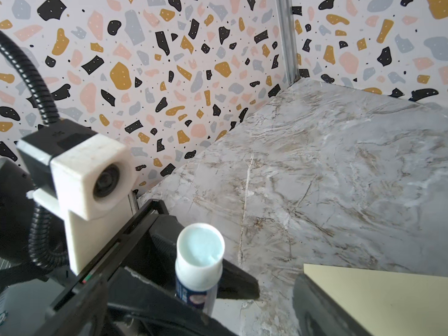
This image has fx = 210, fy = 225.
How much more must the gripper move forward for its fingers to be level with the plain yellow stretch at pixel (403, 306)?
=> ~105 mm
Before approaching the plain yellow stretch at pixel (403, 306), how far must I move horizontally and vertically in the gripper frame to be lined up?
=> right: 278 mm, then down: 193 mm
